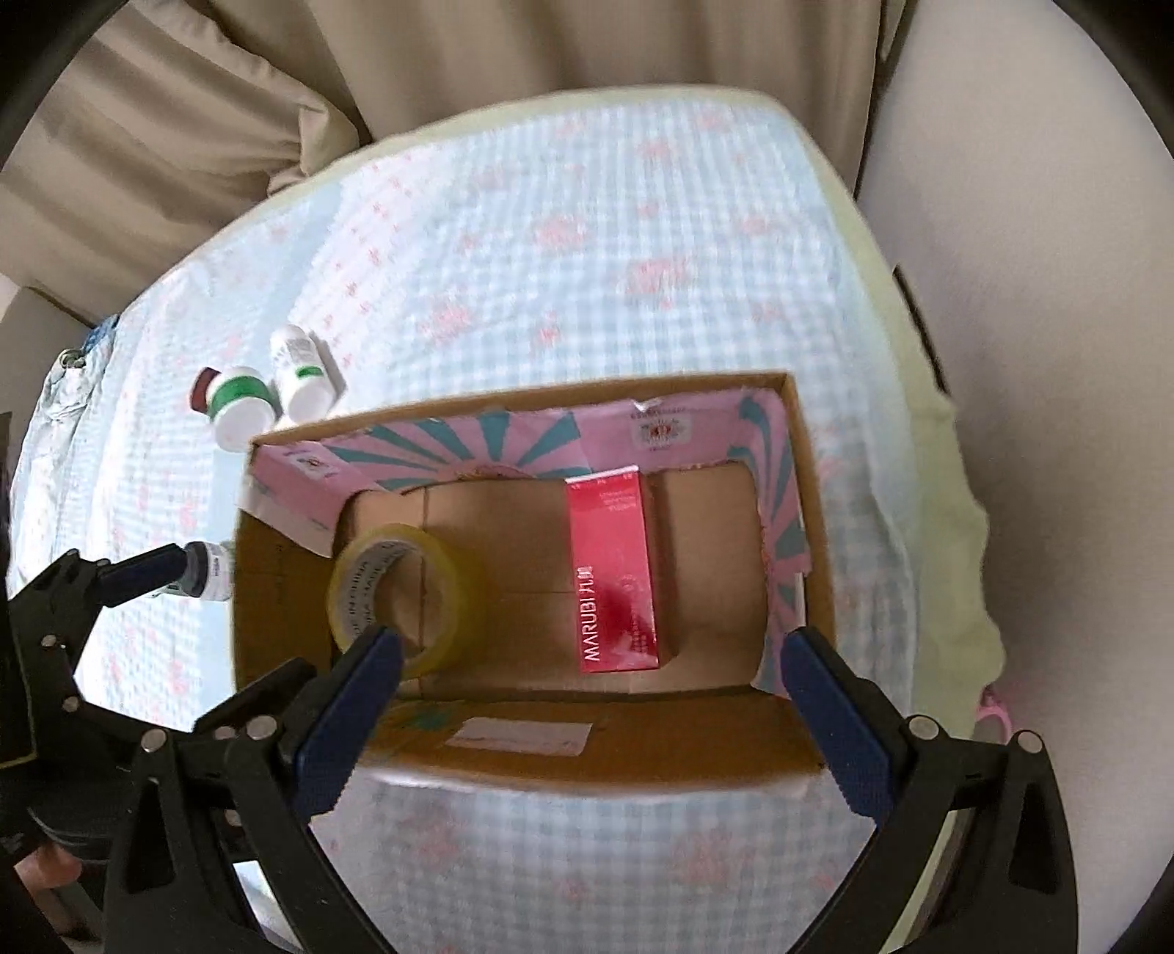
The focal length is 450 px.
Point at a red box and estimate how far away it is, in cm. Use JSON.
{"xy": [609, 534], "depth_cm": 24.4}
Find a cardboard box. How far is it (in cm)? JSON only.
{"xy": [687, 723], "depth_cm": 20.8}
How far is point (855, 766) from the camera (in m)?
0.07
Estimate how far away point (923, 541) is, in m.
0.25
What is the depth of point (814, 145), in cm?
34.9
